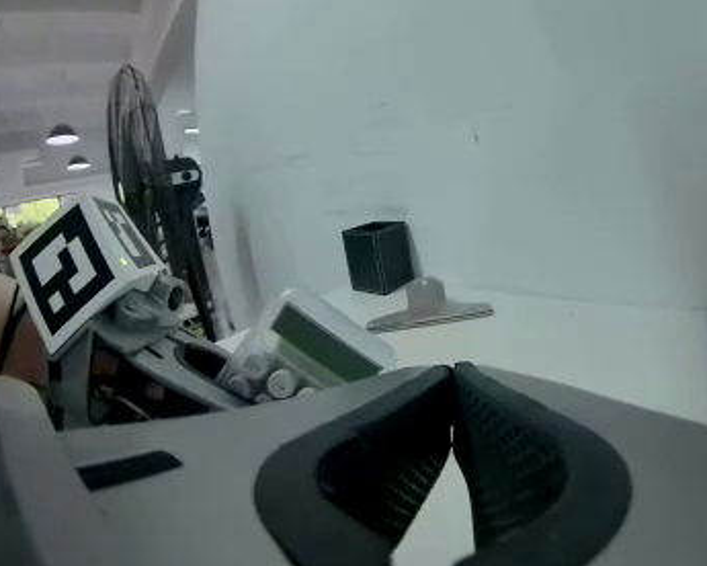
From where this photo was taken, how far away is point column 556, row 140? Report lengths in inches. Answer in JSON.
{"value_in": 13.1}
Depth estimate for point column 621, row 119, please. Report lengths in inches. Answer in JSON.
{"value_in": 10.0}
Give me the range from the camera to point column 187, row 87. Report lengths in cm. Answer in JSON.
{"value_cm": 273.0}
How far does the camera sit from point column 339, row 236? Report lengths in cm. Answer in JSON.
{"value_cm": 79.6}
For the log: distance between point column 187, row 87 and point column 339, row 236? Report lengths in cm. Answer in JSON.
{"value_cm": 311.8}
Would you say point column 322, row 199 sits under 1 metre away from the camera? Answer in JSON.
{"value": true}
